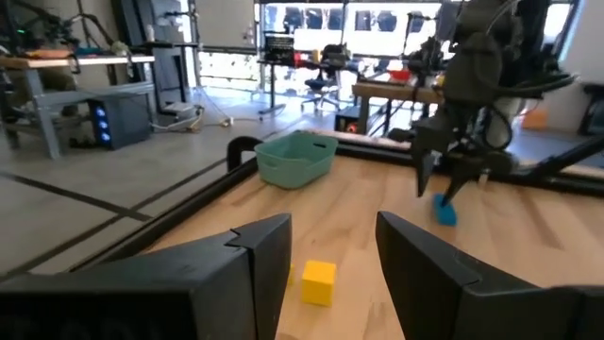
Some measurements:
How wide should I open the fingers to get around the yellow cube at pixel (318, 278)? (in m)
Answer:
0.03 meters.
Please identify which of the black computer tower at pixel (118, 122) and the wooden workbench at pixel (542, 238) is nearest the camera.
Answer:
The wooden workbench.
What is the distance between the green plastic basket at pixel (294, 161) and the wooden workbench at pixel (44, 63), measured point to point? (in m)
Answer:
3.11 meters.
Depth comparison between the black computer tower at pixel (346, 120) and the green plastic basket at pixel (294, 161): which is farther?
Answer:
The black computer tower.
